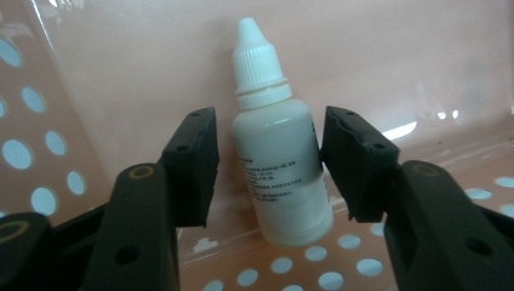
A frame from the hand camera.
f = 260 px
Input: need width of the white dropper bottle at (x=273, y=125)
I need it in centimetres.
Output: About 2.7 cm, judging by the image.
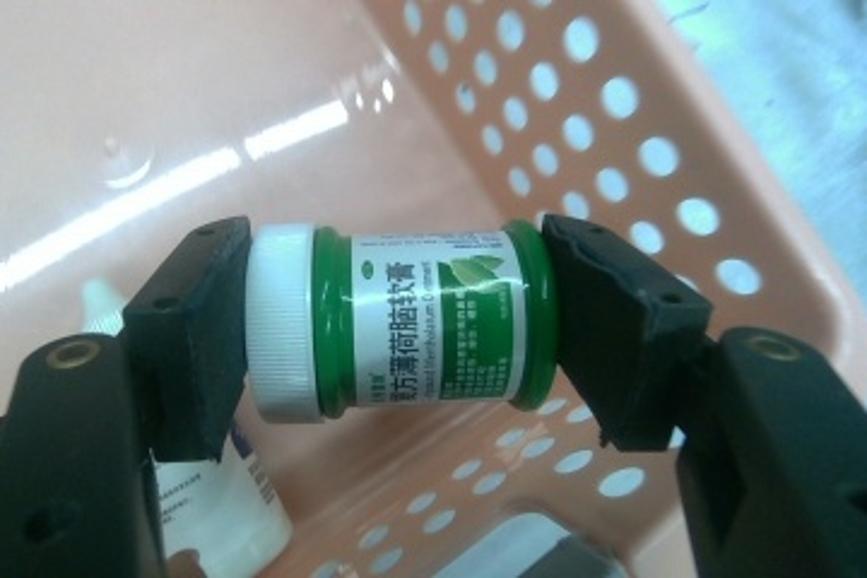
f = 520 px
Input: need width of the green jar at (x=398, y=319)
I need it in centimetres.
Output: About 2.9 cm, judging by the image.
